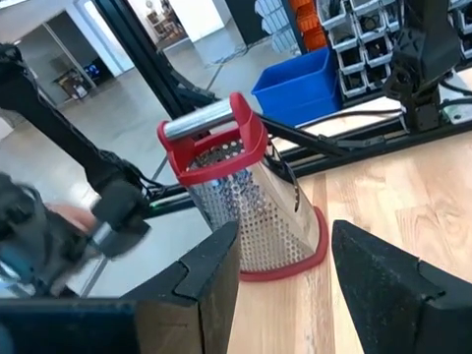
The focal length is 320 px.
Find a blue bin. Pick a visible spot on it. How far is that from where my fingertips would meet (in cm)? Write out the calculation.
Where the fingertips would meet: pixel (284, 232), depth ~ 10.9 cm
Blue bin: pixel (297, 82), depth ~ 204.9 cm
Forward = object depth - fingertip depth = 204.9 - 10.9 = 194.0 cm
Right of the fingertips ~ 27.0 cm
Down from the fingertips ~ -63.7 cm
Total distance = sqrt(forward**2 + right**2 + down**2) = sqrt(194.0**2 + 27.0**2 + (-63.7)**2) = 206.0 cm
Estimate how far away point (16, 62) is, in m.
0.478
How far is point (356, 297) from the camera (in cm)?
8.6
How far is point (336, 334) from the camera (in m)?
0.348
